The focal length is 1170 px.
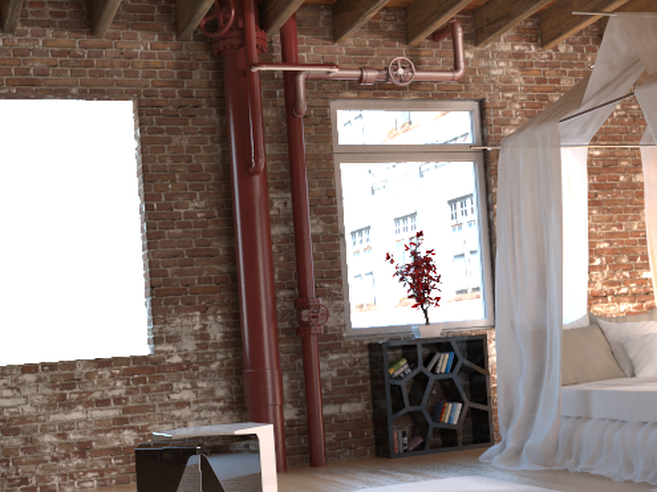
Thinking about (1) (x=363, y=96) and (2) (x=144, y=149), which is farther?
(1) (x=363, y=96)

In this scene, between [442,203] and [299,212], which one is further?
[442,203]

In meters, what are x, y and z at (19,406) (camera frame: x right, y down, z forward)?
(-2.03, 1.07, 7.84)

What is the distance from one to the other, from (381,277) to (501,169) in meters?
1.60

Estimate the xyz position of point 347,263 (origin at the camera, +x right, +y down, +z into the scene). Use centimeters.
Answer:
(15, 13, 877)

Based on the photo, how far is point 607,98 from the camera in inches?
299

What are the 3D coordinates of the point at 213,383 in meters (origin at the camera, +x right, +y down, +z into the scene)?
(-0.80, 0.98, 8.28)

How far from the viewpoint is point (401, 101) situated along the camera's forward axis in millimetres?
9048

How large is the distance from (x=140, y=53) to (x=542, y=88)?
3.20 metres

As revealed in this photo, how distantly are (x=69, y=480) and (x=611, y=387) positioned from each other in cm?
365

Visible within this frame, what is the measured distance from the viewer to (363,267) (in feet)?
29.0

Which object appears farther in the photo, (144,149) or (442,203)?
(442,203)

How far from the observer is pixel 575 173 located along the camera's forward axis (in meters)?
7.93

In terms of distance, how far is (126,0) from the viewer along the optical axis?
27.4 ft

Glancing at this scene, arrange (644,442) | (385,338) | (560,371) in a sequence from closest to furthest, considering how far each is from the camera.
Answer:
(644,442) < (560,371) < (385,338)

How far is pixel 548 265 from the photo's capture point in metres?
7.18

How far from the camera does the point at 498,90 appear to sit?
9.25m

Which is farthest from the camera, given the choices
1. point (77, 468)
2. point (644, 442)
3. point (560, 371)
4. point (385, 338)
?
point (385, 338)

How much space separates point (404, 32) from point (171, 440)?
4635mm

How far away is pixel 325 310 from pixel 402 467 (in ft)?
4.11

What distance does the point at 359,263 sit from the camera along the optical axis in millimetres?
8824

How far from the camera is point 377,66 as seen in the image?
8930 mm

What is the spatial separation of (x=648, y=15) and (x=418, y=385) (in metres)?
3.26
